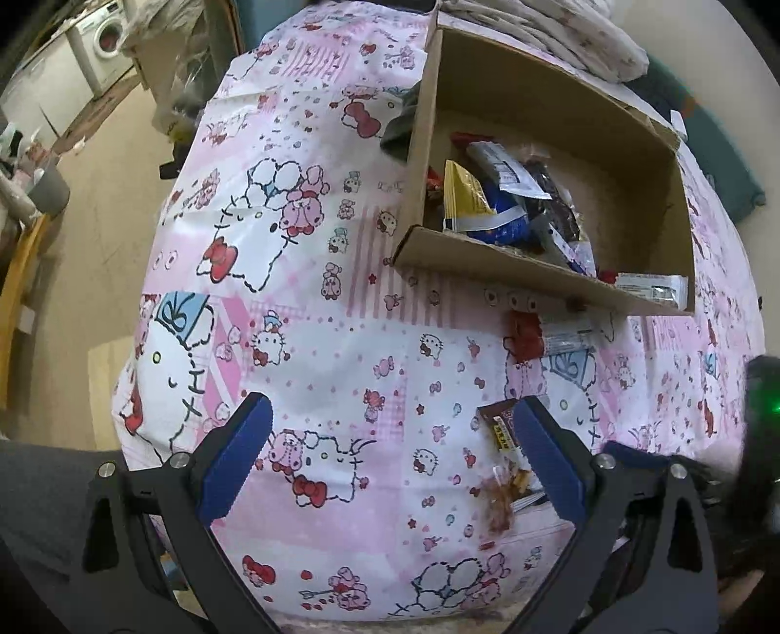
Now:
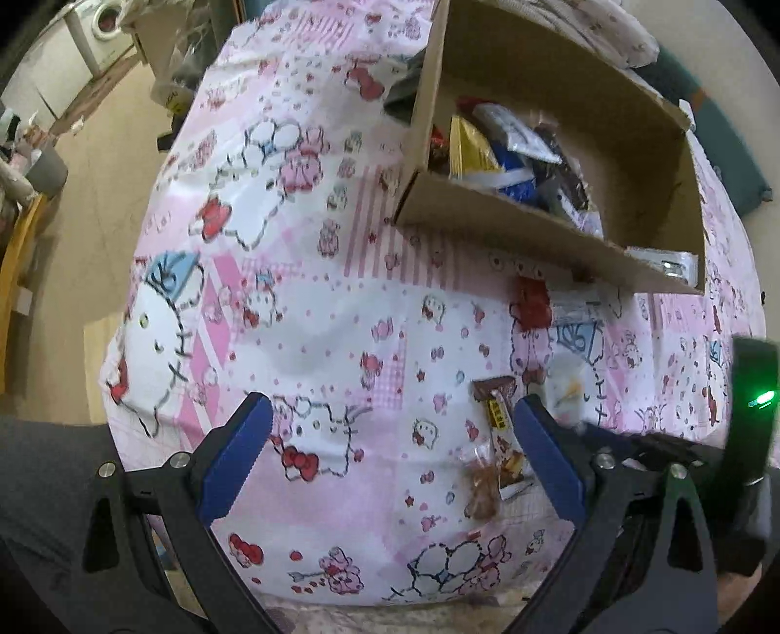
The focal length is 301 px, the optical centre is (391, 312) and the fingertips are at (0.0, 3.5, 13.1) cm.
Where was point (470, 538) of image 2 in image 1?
[470, 556]
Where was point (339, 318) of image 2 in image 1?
[343, 357]
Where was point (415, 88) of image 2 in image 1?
[410, 126]
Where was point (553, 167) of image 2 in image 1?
[544, 201]
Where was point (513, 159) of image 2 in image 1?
[504, 199]
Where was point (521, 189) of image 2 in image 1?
[513, 226]
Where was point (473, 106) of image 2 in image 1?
[466, 143]
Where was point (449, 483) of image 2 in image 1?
[448, 507]
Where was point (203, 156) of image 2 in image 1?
[207, 194]
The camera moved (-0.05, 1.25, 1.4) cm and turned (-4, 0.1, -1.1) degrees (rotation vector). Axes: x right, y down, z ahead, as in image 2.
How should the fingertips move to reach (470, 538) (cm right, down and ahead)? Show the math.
Same point in image 1: (470, 556)
Lens distortion: too large to triangulate
Depth by eye ~ 16.0 cm
Right of the camera ~ 5.5 cm
Down from the camera ~ 15.7 cm
From the fingertips = (right, down, depth) - fingertips = (5.5, 15.7, 16.0) - (0.0, 3.5, 13.1) = (5.5, 12.2, 2.9) cm
If I closed now, would that point be between the fingertips? no
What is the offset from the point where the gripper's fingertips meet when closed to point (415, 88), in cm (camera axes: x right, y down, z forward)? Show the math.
Same point in image 1: (410, 126)
Lens distortion: too large to triangulate
Depth by eye ~ 22.4 cm
Right of the camera ~ 2.2 cm
Down from the camera ~ -21.0 cm
From the fingertips = (right, down, depth) - fingertips = (2.2, -21.0, 22.4) - (0.0, 3.5, 13.1) = (2.2, -24.5, 9.3) cm
If I closed now, would that point be between the fingertips? no
